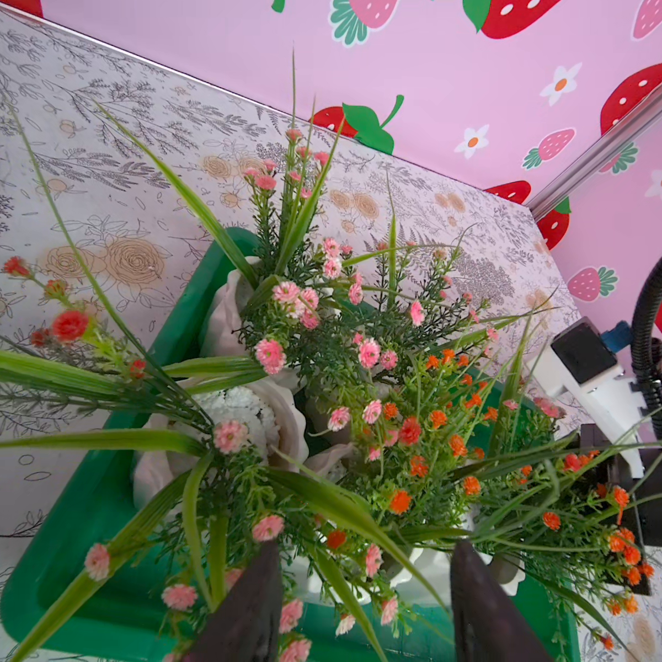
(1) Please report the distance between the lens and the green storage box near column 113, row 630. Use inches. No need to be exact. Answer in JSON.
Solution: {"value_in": 6}
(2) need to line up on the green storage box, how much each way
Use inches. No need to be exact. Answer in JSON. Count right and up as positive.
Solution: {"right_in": -4, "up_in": -3}
